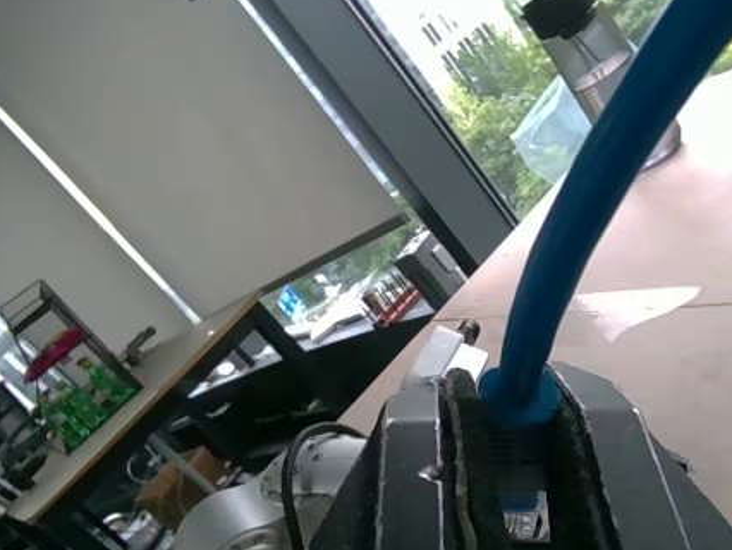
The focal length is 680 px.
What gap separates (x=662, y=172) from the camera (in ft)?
2.000

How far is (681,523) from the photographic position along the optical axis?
6.1 centimetres

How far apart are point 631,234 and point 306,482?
35.4 centimetres

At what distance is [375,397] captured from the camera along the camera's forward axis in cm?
66.0

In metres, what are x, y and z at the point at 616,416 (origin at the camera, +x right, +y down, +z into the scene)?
(0.028, 0.016, 0.074)

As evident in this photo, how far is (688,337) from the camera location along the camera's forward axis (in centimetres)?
37.7

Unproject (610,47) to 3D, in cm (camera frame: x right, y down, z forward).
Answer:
(22.0, -20.4, 60.6)

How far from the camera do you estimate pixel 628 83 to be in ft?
0.209

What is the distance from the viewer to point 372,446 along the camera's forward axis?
0.242ft

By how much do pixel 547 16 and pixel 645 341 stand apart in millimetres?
342

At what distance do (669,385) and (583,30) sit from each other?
0.378 metres

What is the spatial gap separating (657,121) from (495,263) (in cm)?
66.9

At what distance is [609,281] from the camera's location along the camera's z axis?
1.667 ft

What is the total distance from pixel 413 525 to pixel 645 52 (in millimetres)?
49

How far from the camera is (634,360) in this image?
0.398m

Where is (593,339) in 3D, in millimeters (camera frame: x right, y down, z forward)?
(157, 44, 455)

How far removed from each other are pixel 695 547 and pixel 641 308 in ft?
1.356

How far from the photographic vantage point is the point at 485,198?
1.331 metres
